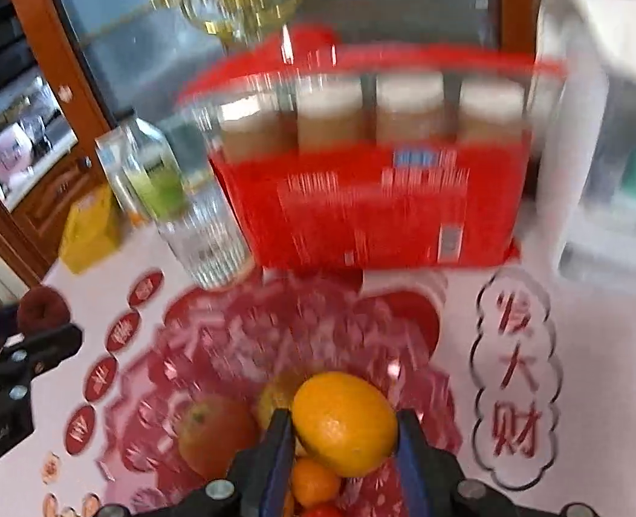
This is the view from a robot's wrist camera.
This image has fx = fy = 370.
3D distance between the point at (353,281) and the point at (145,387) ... 0.23 meters
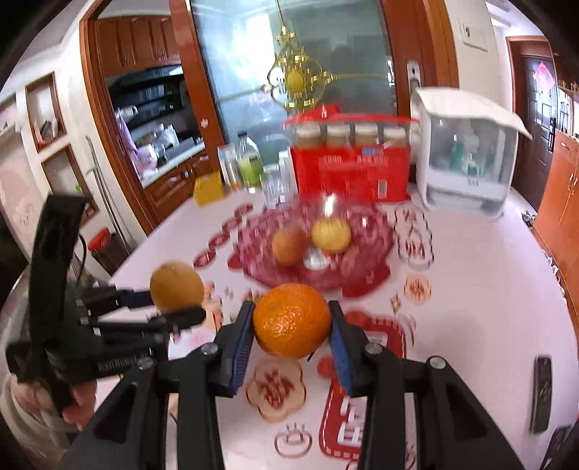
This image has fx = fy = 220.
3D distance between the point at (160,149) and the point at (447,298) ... 1.87 meters
